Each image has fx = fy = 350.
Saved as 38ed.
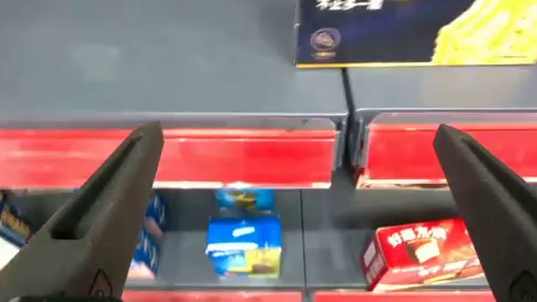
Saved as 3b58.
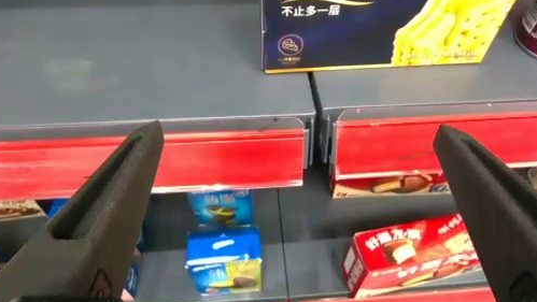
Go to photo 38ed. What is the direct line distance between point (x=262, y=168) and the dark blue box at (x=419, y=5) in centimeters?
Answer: Looks like 13.1 centimeters.
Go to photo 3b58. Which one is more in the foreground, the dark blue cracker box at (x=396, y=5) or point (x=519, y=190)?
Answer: Point (x=519, y=190) is the nearer one.
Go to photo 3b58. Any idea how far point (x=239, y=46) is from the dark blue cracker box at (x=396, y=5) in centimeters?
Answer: Roughly 11.4 centimeters in a straight line.
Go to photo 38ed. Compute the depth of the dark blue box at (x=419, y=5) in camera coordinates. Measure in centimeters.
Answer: It's about 19.2 centimeters away.
